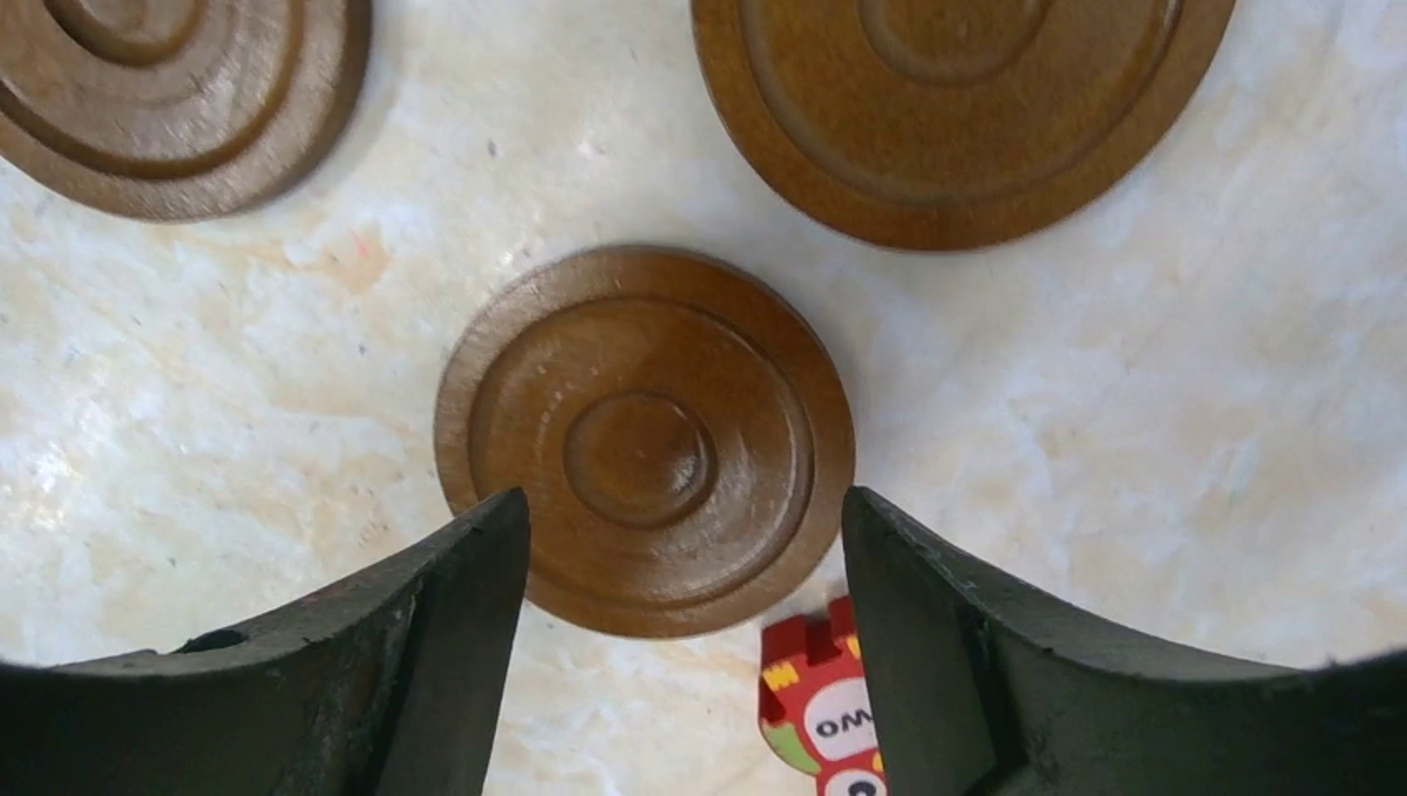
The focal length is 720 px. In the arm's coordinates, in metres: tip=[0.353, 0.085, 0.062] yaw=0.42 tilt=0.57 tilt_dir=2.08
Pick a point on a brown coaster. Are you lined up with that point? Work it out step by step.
Brown coaster: at (642, 397)
Going straight down, the gripper lands at: (696, 438)
Offset right in the picture ~ -0.014 m
Offset up in the picture ~ 0.011 m
Picture right, in the arm's axes = (cos(yaw), sin(yaw)) = (cos(0.42), sin(0.42)) = (0.913, 0.408)
Picture up, in the arm's axes = (-sin(yaw), cos(yaw)) = (-0.408, 0.913)
Move = offset right * picture right + offset up * picture up = -0.014 * (0.913, 0.408) + 0.011 * (-0.408, 0.913) = (-0.017, 0.004) m
New position = tip + move = (0.353, 0.085) + (-0.017, 0.004) = (0.336, 0.089) m
Length of the move = sqrt((-0.017)**2 + 0.004**2) = 0.017 m
Lined up (within 0.02 m)? 0.017 < 0.02, so yes
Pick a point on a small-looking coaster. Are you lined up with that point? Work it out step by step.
Small-looking coaster: at (178, 100)
Going straight down, the gripper lands at: (696, 438)
Offset right in the picture ~ -0.123 m
Offset up in the picture ~ 0.081 m
Picture right, in the arm's axes = (cos(yaw), sin(yaw)) = (cos(0.42), sin(0.42)) = (0.913, 0.408)
Picture up, in the arm's axes = (-sin(yaw), cos(yaw)) = (-0.408, 0.913)
Move = offset right * picture right + offset up * picture up = -0.123 * (0.913, 0.408) + 0.081 * (-0.408, 0.913) = (-0.145, 0.024) m
New position = tip + move = (0.353, 0.085) + (-0.145, 0.024) = (0.208, 0.109) m
Length of the move = sqrt((-0.145)**2 + 0.024**2) = 0.147 m
Lined up (within 0.02 m)? 0.147 >= 0.02, so no
